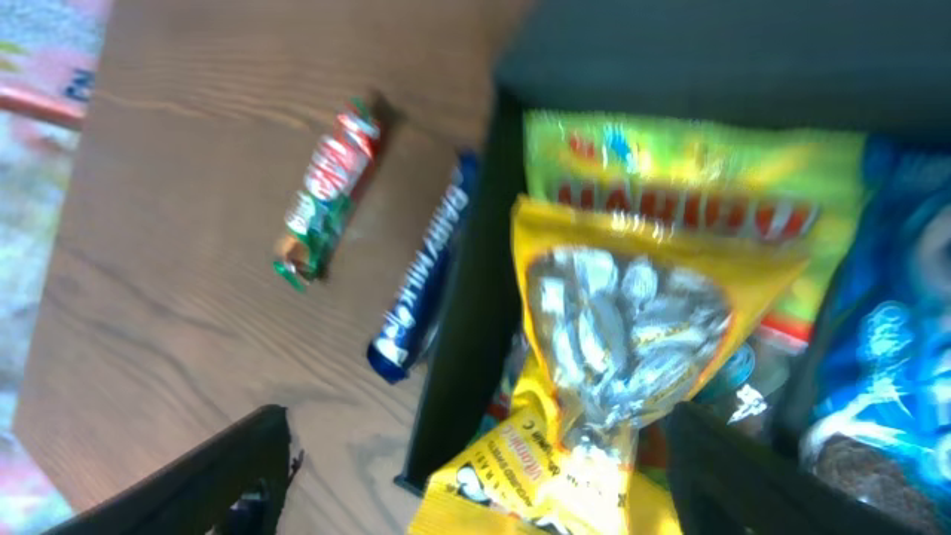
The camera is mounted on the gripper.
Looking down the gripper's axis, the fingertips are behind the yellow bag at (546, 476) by 61 millimeters.
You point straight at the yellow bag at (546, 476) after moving 28 millimeters to the right and 77 millimeters down.
